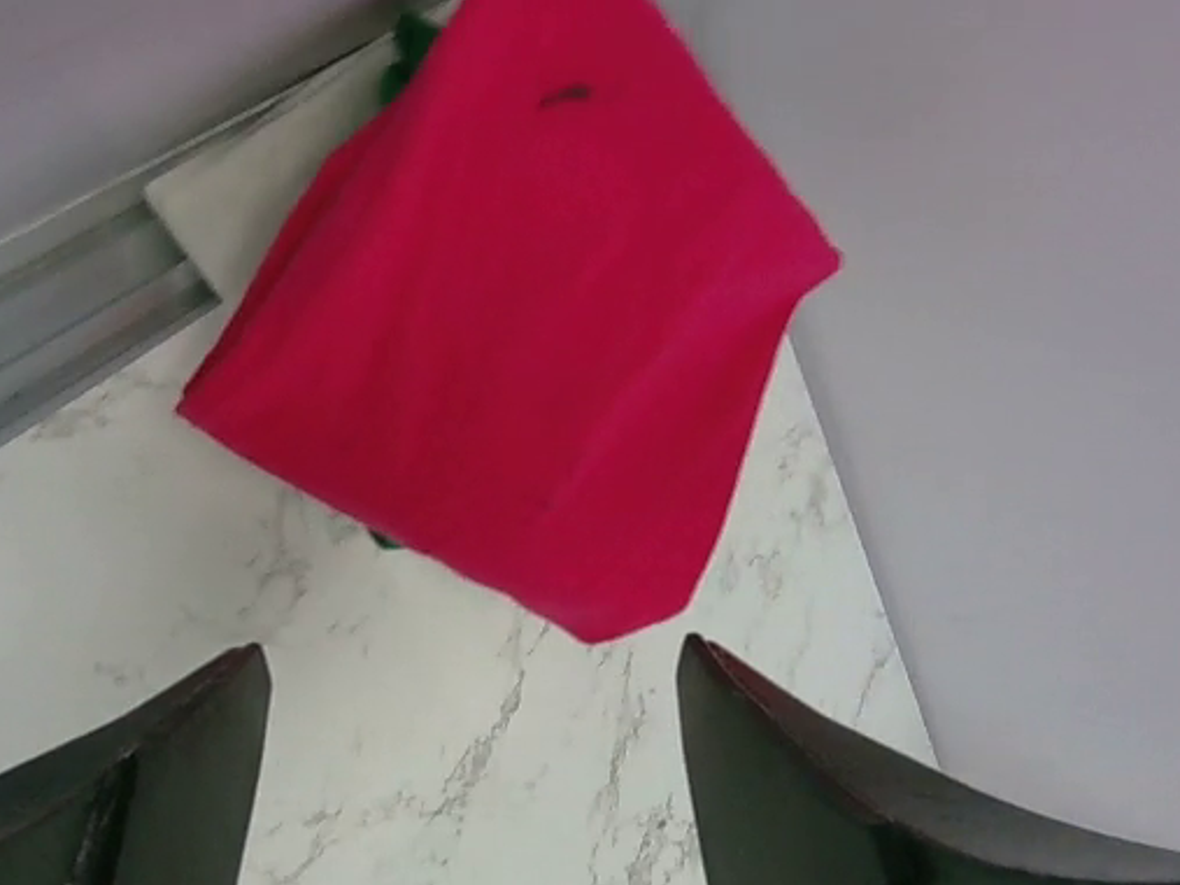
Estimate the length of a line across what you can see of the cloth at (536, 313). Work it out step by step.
Real size ~ 20.8 cm
Edge pixels: (410, 545), (682, 47)
Size in pixels = sqrt((682 - 410)**2 + (545 - 47)**2) = 567 px
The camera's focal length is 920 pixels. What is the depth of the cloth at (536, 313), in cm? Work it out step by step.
Depth = focal length * real size / size in pixels = 920 * 20.8 / 567 = 33.7 cm
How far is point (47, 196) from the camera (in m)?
0.33
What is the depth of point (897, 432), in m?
0.60
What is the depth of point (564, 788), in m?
0.53
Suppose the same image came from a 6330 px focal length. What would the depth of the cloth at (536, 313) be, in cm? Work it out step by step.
Depth = focal length * real size / size in pixels = 6330 * 20.8 / 567 = 232.2 cm
